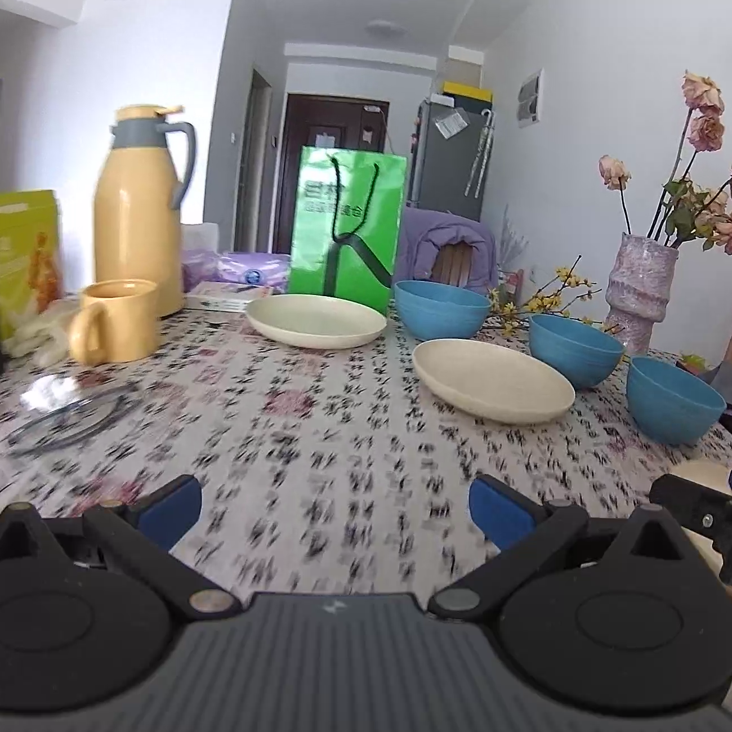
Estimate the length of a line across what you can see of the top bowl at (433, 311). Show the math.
True size ≈ 12.9 cm
Edge pixels: (397, 310), (488, 310)
Size in the image = 488 − 397 = 91 px
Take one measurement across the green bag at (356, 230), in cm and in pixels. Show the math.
True size ≈ 17.1 cm
Edge pixels: (294, 223), (398, 235)
Size in the image = √((398 − 294)² + (235 − 223)²) = 105 px
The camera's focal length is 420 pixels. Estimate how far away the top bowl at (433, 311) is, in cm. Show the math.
Depth = focal length × true size ÷ size in the image = 420 × 12.9 ÷ 91 = 59.5 cm
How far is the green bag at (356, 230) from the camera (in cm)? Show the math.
Depth = focal length × true size ÷ size in the image = 420 × 17.1 ÷ 105 = 68.4 cm
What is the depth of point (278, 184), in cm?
452.1
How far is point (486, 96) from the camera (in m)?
2.652
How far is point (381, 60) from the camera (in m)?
3.634
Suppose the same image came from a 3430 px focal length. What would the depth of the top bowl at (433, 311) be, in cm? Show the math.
Depth = focal length × true size ÷ size in the image = 3430 × 12.9 ÷ 91 = 486.2 cm
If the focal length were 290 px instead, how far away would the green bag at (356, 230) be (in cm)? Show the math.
Depth = focal length × true size ÷ size in the image = 290 × 17.1 ÷ 105 = 47.2 cm
